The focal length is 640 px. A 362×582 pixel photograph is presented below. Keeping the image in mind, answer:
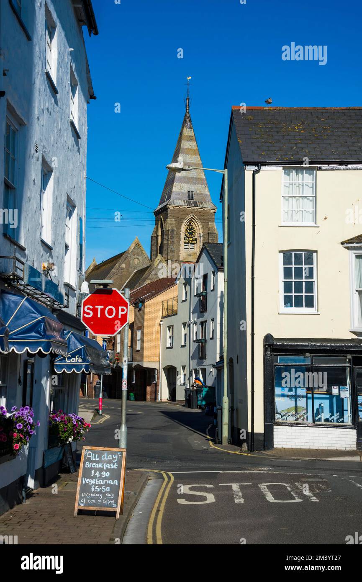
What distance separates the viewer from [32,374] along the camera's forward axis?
11.6 meters

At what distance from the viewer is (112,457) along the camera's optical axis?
391 inches

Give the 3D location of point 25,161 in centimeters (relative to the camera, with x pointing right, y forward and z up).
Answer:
(-263, 1079, 220)

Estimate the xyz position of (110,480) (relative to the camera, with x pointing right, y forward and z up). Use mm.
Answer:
(-1079, 9766, -2906)

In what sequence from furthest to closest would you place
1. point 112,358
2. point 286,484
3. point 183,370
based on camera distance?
1. point 112,358
2. point 183,370
3. point 286,484

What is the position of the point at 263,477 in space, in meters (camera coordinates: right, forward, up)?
(1.89, 14.55, -4.26)

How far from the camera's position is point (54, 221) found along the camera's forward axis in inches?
528

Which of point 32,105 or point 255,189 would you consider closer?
point 32,105

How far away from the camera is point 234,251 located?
2488 cm

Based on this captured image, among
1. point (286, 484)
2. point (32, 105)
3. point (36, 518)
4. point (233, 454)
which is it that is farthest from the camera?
point (233, 454)

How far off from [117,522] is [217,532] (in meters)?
1.53

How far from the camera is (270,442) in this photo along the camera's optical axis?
20453 millimetres

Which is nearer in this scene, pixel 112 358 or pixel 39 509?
pixel 39 509

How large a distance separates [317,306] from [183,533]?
13.6m

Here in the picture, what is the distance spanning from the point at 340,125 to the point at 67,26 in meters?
12.3

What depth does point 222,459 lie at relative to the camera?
59.9 ft

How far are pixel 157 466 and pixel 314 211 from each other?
10.4 meters

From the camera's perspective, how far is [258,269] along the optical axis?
70.8 ft

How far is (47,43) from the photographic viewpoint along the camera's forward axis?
13.0 metres

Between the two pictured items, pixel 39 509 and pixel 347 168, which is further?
pixel 347 168

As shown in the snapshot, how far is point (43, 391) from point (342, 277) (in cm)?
1232

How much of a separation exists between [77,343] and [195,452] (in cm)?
788
